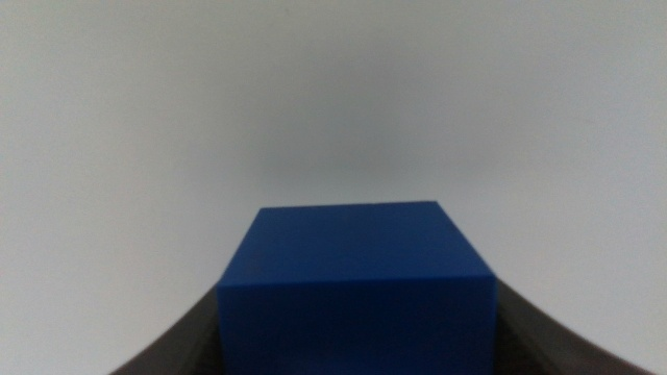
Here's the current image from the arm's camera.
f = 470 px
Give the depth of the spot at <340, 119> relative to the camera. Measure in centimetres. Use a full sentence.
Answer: The camera sees the spot at <340, 119> at a depth of 18.5 cm.
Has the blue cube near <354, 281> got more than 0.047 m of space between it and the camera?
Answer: Yes.
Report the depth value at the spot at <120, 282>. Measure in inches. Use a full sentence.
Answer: Looking through the camera, the spot at <120, 282> is about 7.7 in away.
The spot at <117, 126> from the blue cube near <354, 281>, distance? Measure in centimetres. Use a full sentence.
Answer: As the crow flies, the spot at <117, 126> to the blue cube near <354, 281> is 13.4 cm.
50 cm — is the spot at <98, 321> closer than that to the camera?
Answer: Yes.
